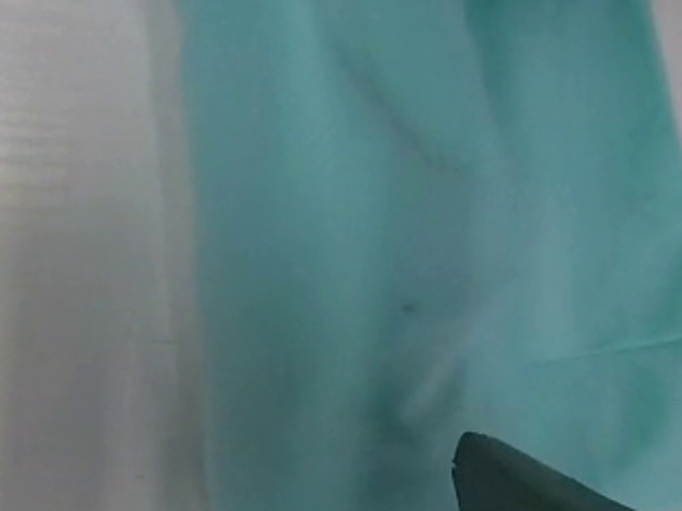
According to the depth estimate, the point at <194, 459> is 20.3 cm from the camera.
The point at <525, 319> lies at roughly 22.2 cm from the camera.
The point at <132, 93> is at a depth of 19.6 cm.
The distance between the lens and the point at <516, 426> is 21.9 cm.
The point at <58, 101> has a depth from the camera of 18.9 cm.
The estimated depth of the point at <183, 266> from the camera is 20.1 cm.
